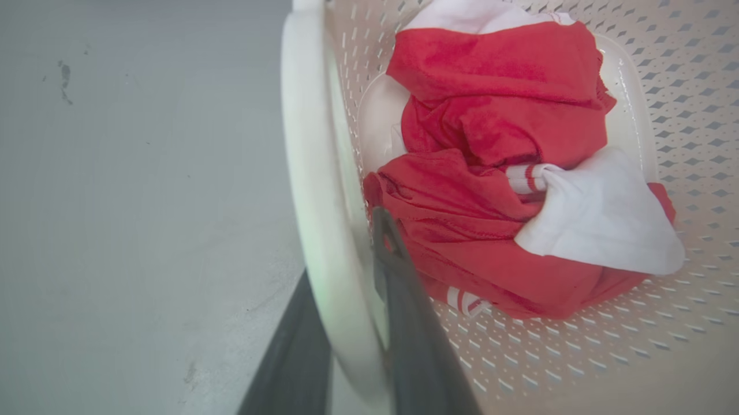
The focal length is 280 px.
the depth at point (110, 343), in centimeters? ~25.6cm
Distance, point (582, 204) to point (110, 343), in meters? ~0.416m
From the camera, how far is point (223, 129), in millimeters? ~271mm
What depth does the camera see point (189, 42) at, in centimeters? ~26.9cm
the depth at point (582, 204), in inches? ~7.1in
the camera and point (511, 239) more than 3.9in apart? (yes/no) yes
